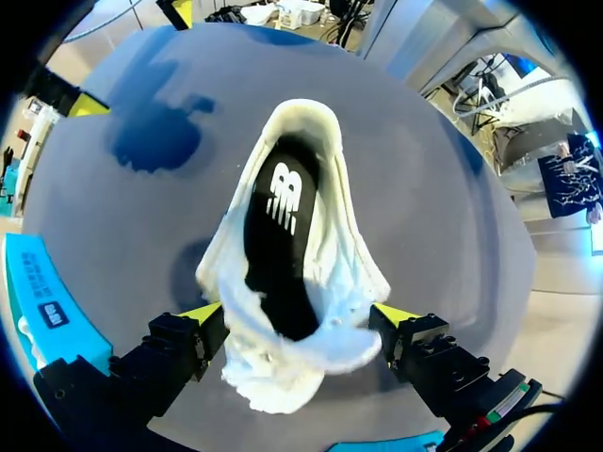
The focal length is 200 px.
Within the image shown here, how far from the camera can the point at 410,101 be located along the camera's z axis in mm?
257

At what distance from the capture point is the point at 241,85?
8.70 inches

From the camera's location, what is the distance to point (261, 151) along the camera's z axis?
0.428 feet

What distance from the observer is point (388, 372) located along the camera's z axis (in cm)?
21.2

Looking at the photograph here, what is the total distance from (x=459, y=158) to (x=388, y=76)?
0.199 m

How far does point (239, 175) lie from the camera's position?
0.210 meters

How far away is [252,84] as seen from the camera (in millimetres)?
223

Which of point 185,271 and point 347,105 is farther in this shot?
point 347,105

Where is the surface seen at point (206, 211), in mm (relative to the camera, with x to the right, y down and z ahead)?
(-103, -21, 203)

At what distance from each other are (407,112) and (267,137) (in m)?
0.272

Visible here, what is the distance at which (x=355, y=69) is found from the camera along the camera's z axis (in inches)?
9.80

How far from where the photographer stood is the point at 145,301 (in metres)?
0.182

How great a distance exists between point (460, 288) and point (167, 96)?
0.562 meters

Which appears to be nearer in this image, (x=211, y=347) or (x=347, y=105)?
(x=211, y=347)

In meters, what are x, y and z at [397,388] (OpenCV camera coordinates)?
(0.153, 0.249, 0.211)

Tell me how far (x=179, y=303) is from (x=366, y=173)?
0.895 feet

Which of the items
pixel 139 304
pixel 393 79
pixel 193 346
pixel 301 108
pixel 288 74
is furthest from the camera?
pixel 393 79
